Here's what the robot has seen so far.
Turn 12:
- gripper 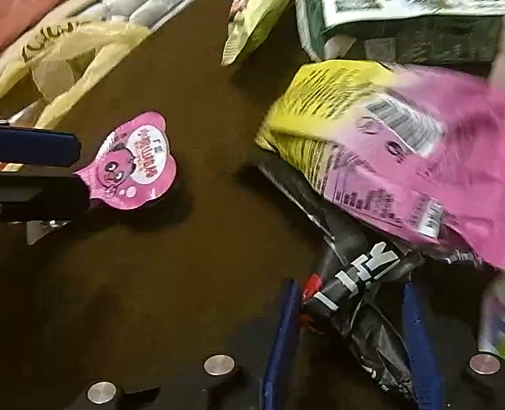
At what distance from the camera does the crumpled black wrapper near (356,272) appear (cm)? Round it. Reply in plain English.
11 centimetres from the camera.

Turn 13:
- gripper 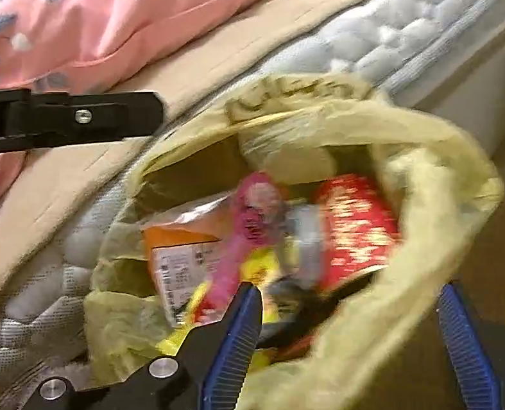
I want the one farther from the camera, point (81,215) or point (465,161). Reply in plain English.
Point (81,215), it's more distant.

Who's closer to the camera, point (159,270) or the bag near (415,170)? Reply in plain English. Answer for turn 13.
The bag near (415,170) is nearer.

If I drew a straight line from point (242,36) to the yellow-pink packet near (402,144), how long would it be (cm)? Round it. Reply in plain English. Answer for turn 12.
roughly 12 centimetres

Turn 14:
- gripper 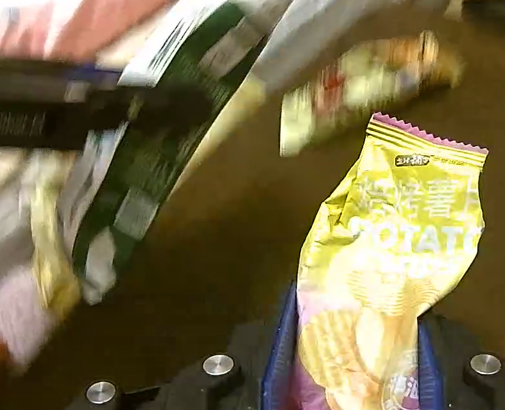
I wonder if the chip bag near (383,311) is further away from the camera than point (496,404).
yes

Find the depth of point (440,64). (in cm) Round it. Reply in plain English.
Somewhere near 28 centimetres.

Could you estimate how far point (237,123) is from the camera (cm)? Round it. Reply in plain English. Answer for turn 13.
Its depth is about 25 centimetres.

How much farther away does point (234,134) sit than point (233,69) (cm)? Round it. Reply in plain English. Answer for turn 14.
Point (234,134) is farther by 14 centimetres.

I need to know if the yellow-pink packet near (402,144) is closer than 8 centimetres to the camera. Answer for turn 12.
no

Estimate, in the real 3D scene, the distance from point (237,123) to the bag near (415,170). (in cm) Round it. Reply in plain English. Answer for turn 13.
12 centimetres or so.

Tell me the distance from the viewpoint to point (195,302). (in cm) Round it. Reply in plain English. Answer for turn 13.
It's about 24 centimetres away.

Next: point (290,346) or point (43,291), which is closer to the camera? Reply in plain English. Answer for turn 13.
Closer: point (290,346)

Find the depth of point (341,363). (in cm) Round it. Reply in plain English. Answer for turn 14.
I'd estimate 10 centimetres.

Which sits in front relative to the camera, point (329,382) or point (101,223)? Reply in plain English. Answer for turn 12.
That would be point (329,382).

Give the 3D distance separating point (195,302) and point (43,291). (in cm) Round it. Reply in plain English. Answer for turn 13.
About 13 centimetres.

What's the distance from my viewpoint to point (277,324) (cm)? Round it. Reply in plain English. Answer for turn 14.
About 10 centimetres from the camera.

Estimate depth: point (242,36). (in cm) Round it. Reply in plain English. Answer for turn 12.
It's about 20 centimetres away.

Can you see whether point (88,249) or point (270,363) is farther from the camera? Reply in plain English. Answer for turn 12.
Point (88,249) is the farther one.

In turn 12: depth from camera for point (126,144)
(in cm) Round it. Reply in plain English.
19 centimetres from the camera.

